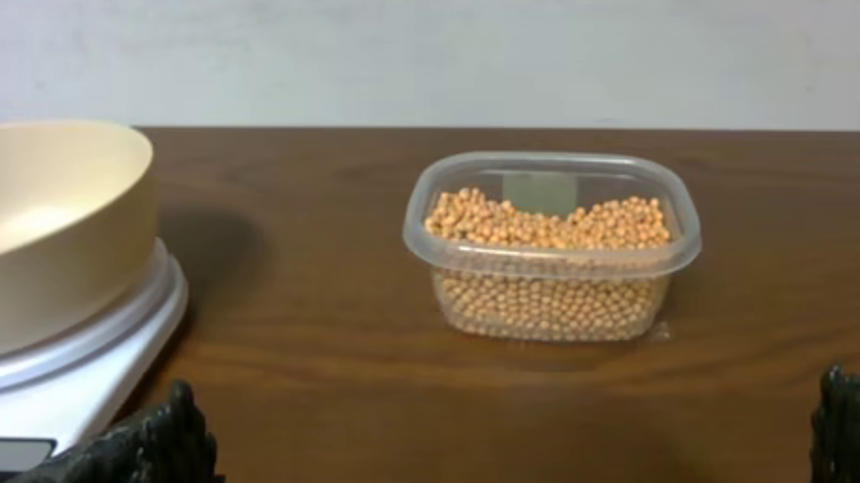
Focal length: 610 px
1. how far do I still have to push forward to be even with the bowl at column 29, row 194
a) 43 cm
b) 27 cm
b) 27 cm
2. how far do I still have to push forward to be even with the digital scale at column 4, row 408
a) 25 cm
b) 15 cm
c) 9 cm
b) 15 cm
3. lateral offset of the bowl at column 29, row 194 from the gripper fingers?
a) 29 cm left
b) 29 cm right
a) 29 cm left
4. Sideways, where's the digital scale compared to the fingertips?
a) 23 cm right
b) 23 cm left
b) 23 cm left
